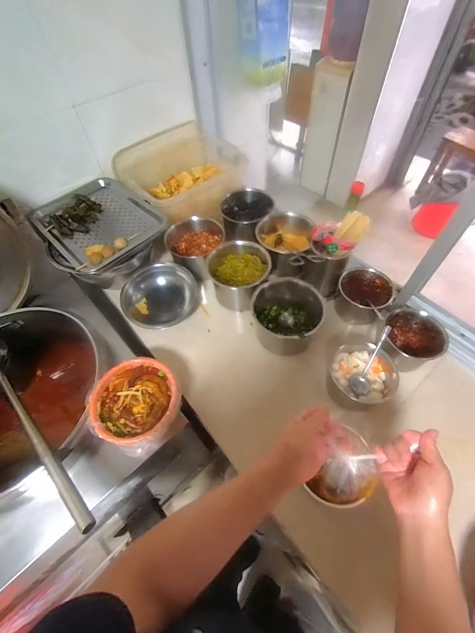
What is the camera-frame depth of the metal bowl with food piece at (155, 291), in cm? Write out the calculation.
Edges: (119, 296), (201, 296)
Actual span parallel to the image plane ≈ 23.0 cm
Span in the image = 201 - 119 = 82 px
Focal length ≈ 290 px
Distance from the camera = focal length × actual span / span in the image = 290 × 23.0 / 82 = 81.3 cm
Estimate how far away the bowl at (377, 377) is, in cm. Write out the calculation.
Edges: (326, 376), (399, 376)
Actual span parallel to the image plane ≈ 16.6 cm
Span in the image = 399 - 326 = 73 px
Distance from the camera = focal length × actual span / span in the image = 290 × 16.6 / 73 = 65.9 cm
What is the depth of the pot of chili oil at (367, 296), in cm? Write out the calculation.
Edges: (335, 295), (394, 295)
Actual span parallel to the image plane ≈ 15.9 cm
Span in the image = 394 - 335 = 59 px
Distance from the camera = focal length × actual span / span in the image = 290 × 15.9 / 59 = 78.2 cm
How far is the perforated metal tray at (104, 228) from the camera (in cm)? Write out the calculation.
Edges: (60, 265), (150, 206)
Actual span parallel to the image plane ≈ 30.0 cm
Span in the image = √((150 - 60)² + (265 - 206)²) = 108 px
Distance from the camera = focal length × actual span / span in the image = 290 × 30.0 / 108 = 80.6 cm
